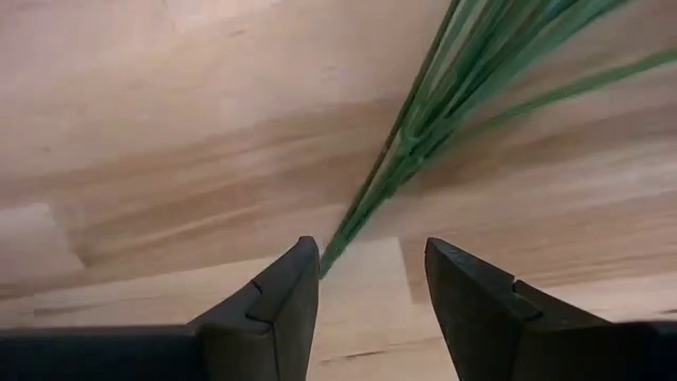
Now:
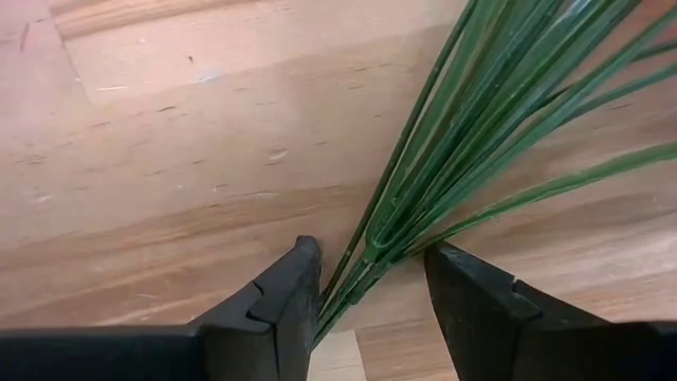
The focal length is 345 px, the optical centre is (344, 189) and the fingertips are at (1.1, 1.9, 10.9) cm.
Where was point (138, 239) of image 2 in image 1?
[216, 153]
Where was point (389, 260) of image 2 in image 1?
[421, 156]
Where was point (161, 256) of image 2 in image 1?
[235, 168]
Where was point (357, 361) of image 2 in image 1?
[400, 268]
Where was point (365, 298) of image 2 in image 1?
[400, 195]
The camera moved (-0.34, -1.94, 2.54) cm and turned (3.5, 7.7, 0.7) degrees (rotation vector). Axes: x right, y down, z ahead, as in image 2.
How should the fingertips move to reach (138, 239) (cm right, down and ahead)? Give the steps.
In image 1: (216, 153)
Lens distortion: small
With the camera's turn undone = (216, 153) rotated by (-3.5, -7.7, -0.7) degrees = (161, 175)
Parallax in y = 175 - 239 = -64 px
Pixels from centre = 175 - 189 = -14 px
Depth = (focal length × move down - pixels from centre × move ahead) / parallax = (345 × (-1.94) - (-14) × 2.54) / (-64) = (-669.3 - (-35.56)) / (-64) = -633.74 / (-64) = 9.9 cm
Right of the camera = (x - centre x) × depth / focal length = (138 - 344) × 9.9 / 345 = -5.9 cm
Down from the camera = (y - centre y) × depth / focal length = (239 - 189) × 9.9 / 345 = 1.4 cm
From the fingertips = (right, down, depth) - fingertips = (-5.9, 1.4, 9.9) - (1.1, 1.9, 10.9) = (-7.0, -0.5, -1.0) cm
Between the fingers? no
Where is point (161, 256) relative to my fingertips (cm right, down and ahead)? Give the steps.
In image 1: (235, 168)
Lens distortion: small
With the camera's turn undone = (235, 168) rotated by (-3.5, -7.7, -0.7) degrees = (182, 190)
Parallax in y = 190 - 256 = -66 px
Pixels from centre = 190 - 189 = 1 px
Depth = (focal length × move down - pixels from centre × move ahead) / parallax = (345 × (-1.94) - 1 × 2.54) / (-66) = (-669.3 - 2.54) / (-66) = -671.84 / (-66) = 10.2 cm
Right of the camera = (x - centre x) × depth / focal length = (161 - 344) × 10.2 / 345 = -5.4 cm
Down from the camera = (y - centre y) × depth / focal length = (256 - 189) × 10.2 / 345 = 2.0 cm
From the fingertips = (right, down, depth) - fingertips = (-5.4, 2.0, 10.2) - (1.1, 1.9, 10.9) = (-6.5, 0.1, -0.7) cm
Between the fingers? no
